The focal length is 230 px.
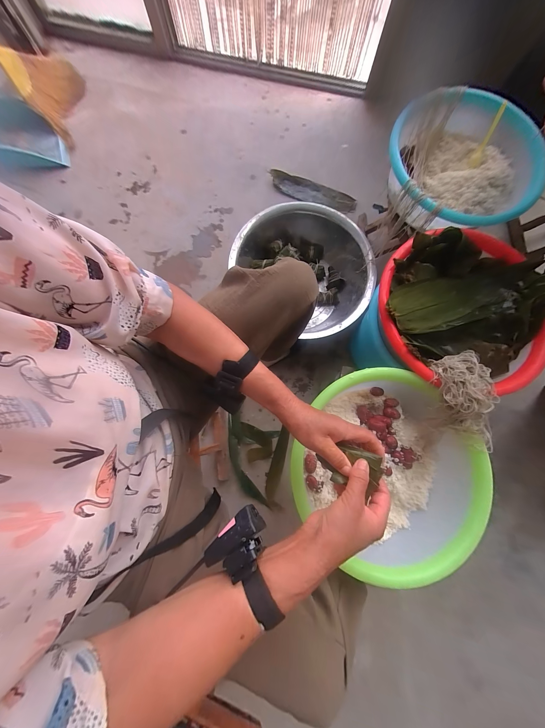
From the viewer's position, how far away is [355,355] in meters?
0.745

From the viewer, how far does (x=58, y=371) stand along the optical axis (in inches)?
7.48

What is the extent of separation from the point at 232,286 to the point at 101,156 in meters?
1.233

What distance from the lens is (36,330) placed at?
0.572 feet

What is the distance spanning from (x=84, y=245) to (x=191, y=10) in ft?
6.537

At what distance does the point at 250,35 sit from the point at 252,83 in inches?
15.17

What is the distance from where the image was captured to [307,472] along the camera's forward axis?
0.448 meters

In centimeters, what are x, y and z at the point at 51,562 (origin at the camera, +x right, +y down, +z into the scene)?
(-16.1, 14.4, 16.7)

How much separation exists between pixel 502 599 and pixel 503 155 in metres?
1.249

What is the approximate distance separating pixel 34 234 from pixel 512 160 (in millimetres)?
1053

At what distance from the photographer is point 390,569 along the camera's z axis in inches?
16.00

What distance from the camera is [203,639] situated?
0.211 metres

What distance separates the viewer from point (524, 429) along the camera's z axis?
2.744 feet

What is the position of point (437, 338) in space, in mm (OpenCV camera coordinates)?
(368, -58, 511)

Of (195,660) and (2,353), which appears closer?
(2,353)

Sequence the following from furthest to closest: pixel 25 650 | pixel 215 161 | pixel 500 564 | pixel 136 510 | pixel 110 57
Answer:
pixel 110 57 → pixel 215 161 → pixel 500 564 → pixel 136 510 → pixel 25 650

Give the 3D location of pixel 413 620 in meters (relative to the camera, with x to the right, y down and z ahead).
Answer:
(0.428, 0.775, 0.695)

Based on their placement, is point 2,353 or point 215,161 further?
point 215,161

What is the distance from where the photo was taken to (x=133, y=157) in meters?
1.023

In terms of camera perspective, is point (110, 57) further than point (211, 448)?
Yes

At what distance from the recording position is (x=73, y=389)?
195 millimetres

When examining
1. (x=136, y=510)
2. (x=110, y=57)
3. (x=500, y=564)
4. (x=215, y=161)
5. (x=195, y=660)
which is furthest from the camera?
(x=110, y=57)

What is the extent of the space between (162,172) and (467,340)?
1.285 metres
